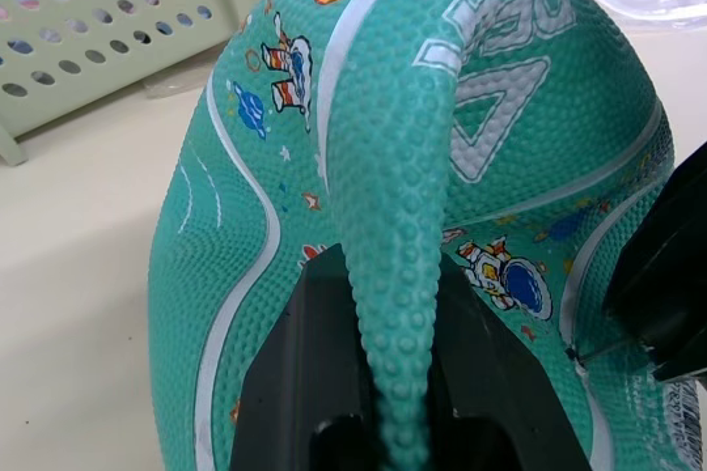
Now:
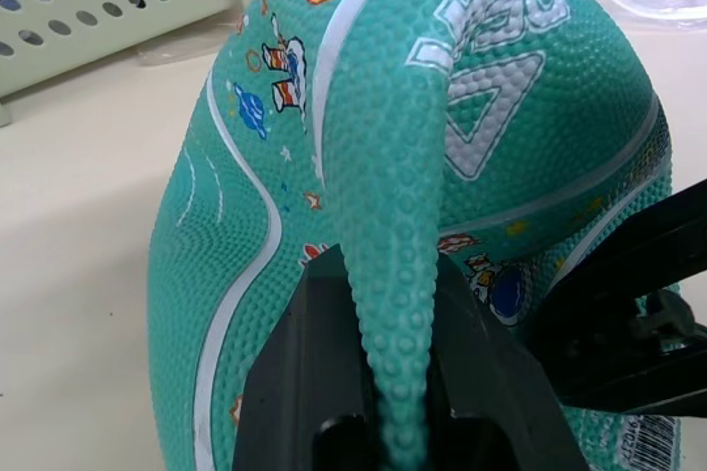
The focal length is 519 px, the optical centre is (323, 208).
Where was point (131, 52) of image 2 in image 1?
[139, 87]
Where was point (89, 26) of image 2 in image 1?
[98, 64]
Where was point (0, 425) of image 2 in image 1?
[28, 451]
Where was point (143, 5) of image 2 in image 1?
[148, 41]
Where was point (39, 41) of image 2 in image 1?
[51, 80]
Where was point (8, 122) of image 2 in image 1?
[23, 160]
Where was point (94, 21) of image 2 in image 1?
[102, 59]
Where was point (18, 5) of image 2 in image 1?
[30, 48]
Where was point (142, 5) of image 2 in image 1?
[147, 41]
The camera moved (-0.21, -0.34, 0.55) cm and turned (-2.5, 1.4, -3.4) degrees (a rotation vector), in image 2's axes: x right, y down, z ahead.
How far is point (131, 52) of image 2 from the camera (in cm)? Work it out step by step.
In image 1: (139, 87)
Lens distortion: small
Without the rotation = (139, 87) rotated by (2.5, -1.4, 3.4) degrees = (131, 50)
Parallax in y = 50 - 52 = -2 px, too small to triangulate
Depth by eye ≈ 35.7 cm
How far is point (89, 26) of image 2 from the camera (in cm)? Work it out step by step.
In image 1: (98, 64)
Lens distortion: small
Without the rotation = (98, 64) rotated by (2.5, -1.4, 3.4) degrees = (89, 24)
Parallax in y = 24 - 26 = -2 px, too small to triangulate
Depth by eye ≈ 31.6 cm
